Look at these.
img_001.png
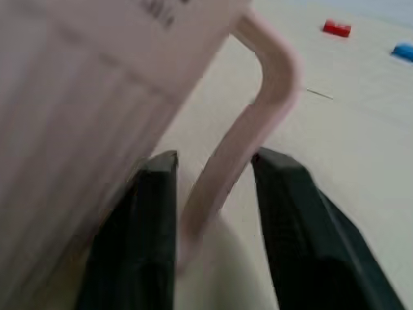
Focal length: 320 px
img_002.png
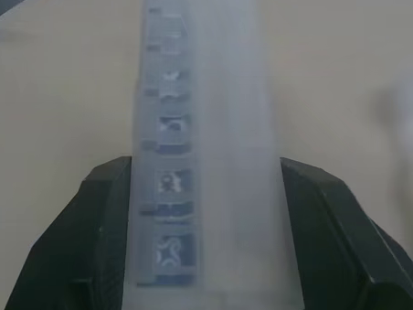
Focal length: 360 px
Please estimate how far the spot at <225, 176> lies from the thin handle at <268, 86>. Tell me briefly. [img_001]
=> Estimated: 2.6 centimeters.
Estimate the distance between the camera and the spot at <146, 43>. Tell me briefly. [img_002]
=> Approximately 11.4 centimeters.
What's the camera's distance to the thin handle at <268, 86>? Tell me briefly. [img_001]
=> Somewhere near 8.4 centimeters.
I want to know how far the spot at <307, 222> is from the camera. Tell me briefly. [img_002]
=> 7.8 centimeters from the camera.
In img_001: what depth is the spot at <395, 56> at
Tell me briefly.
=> Its depth is about 36.5 centimeters.
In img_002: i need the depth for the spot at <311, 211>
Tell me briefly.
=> The spot at <311, 211> sits about 7.7 centimeters away.
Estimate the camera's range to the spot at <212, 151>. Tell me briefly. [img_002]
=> Close to 9.8 centimeters.
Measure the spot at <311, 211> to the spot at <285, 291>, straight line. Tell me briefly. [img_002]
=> They're about 2.0 centimeters apart.
